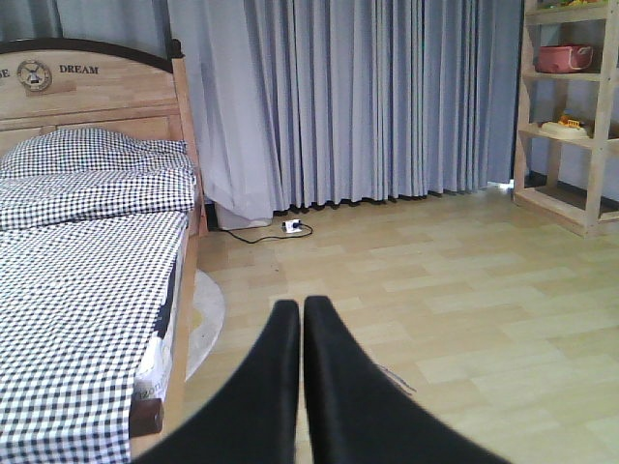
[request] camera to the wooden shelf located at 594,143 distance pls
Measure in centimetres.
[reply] 242.7 centimetres from the camera.
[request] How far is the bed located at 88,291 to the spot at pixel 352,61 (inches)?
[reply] Close to 89.0 inches.
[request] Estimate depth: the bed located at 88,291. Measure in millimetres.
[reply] The depth is 1224 millimetres.
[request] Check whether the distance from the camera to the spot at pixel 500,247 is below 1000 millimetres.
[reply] no
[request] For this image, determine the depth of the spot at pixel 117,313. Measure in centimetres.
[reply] It's roughly 111.1 centimetres from the lens.
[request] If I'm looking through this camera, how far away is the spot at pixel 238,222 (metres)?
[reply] Looks like 2.964 metres.
